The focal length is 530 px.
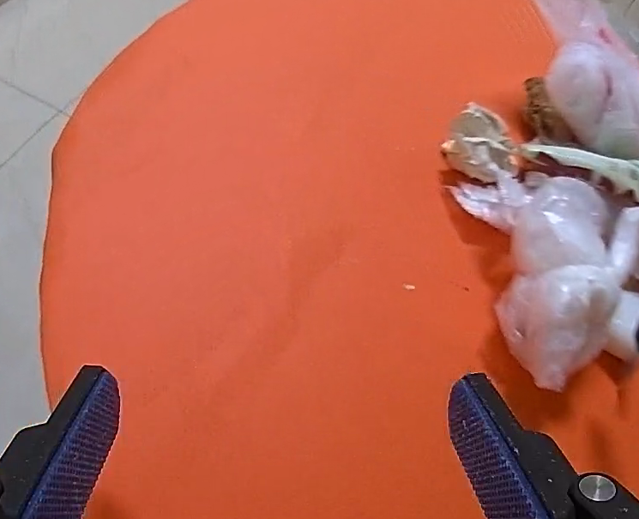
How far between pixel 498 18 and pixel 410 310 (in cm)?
37.3

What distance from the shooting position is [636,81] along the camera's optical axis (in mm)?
322

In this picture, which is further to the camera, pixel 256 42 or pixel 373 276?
pixel 256 42

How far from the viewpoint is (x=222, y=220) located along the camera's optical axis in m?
0.276

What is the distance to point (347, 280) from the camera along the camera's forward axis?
277mm

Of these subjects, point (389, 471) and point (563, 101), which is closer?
point (389, 471)

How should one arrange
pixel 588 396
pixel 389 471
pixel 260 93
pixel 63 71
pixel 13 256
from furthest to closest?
1. pixel 63 71
2. pixel 13 256
3. pixel 260 93
4. pixel 588 396
5. pixel 389 471

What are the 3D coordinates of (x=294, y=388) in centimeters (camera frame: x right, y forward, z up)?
(-1.1, 23.8, -5.7)

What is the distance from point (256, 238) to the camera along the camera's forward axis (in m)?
0.276

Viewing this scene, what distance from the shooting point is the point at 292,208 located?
11.49 inches

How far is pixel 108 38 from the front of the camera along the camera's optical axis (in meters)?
1.487

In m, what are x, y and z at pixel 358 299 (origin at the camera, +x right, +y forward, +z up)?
(0.020, 0.272, -0.020)

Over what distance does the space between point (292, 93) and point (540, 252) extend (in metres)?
0.185

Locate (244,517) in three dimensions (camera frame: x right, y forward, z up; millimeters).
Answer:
(-29, 201, -104)

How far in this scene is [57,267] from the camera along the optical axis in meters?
0.237

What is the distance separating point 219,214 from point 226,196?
13 millimetres

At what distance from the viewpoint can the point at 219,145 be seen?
0.303 metres

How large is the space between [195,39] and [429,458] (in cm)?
30.1

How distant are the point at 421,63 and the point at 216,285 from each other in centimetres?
25.5

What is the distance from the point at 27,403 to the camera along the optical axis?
3.096ft

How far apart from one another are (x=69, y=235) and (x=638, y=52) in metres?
1.742

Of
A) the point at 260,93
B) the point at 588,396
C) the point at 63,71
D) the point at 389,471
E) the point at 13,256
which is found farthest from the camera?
the point at 63,71

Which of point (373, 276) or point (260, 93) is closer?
point (373, 276)
